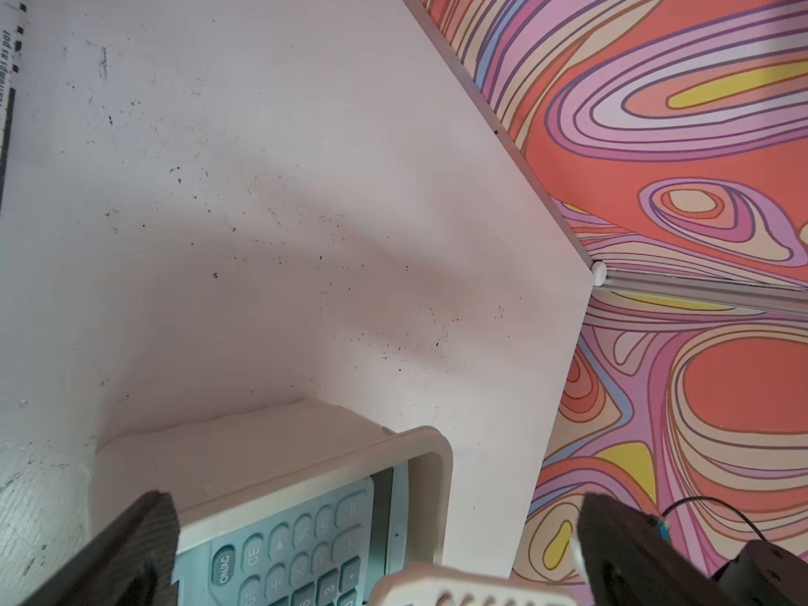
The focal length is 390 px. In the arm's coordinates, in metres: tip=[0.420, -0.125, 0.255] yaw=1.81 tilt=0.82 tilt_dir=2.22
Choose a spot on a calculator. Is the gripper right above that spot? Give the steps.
Calculator: at (271, 585)
Going straight down, the gripper lands at: (155, 333)
Offset right in the image ~ 0.014 m
Offset up in the image ~ -0.106 m
Image right, in the arm's axes = (cos(yaw), sin(yaw)) = (cos(1.81), sin(1.81)) = (-0.237, 0.972)
Image up, in the arm's axes = (-sin(yaw), cos(yaw)) = (-0.972, -0.237)
Move = offset right * image right + offset up * image up = 0.014 * (-0.237, 0.972) + (-0.106) * (-0.972, -0.237) = (0.100, 0.039) m
Goal = tip + move = (0.420, -0.125) + (0.100, 0.039) = (0.520, -0.086) m
Length of the move = sqrt(0.100**2 + 0.039**2) = 0.107 m
Lined up (within 0.02 m)? 0.107 >= 0.02, so no
